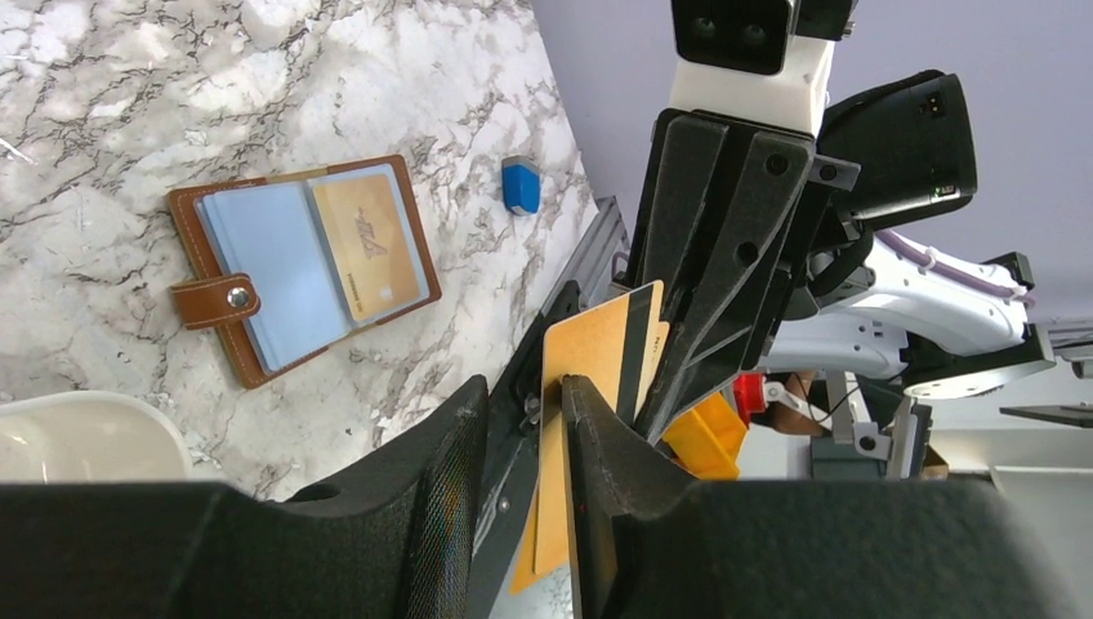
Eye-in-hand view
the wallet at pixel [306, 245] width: 10.1 centimetres.
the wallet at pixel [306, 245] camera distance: 32.1 centimetres.
